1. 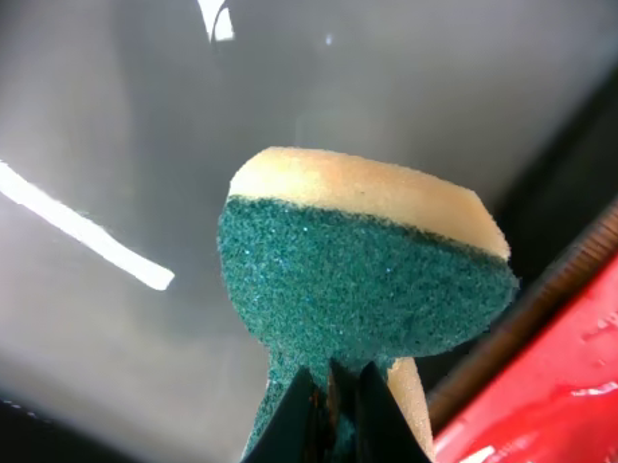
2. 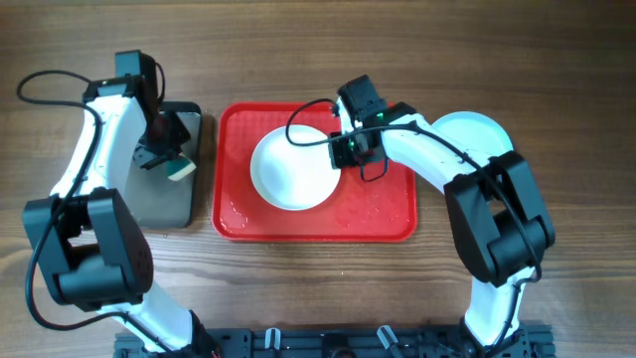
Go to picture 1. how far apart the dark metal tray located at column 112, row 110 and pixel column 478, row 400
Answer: 18 cm
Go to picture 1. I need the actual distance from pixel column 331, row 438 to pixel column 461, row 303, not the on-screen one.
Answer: 3 cm
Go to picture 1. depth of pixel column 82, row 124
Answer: 15 cm
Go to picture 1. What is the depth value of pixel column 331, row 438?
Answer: 8 cm
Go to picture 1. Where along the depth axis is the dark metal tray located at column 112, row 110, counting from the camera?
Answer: 15 cm
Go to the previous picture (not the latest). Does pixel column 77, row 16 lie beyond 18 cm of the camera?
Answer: No
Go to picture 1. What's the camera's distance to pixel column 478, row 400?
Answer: 18 cm
